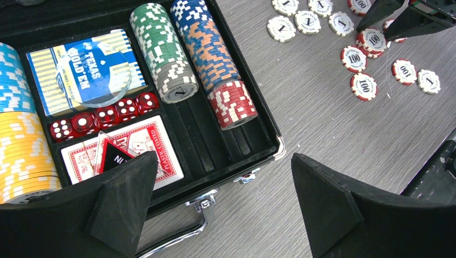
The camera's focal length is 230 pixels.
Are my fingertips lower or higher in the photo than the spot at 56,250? higher
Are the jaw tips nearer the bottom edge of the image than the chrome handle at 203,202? nope
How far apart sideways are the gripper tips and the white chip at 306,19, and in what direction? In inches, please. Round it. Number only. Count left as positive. -4
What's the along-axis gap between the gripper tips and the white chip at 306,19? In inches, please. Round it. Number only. 9
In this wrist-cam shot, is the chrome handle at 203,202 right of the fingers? nope
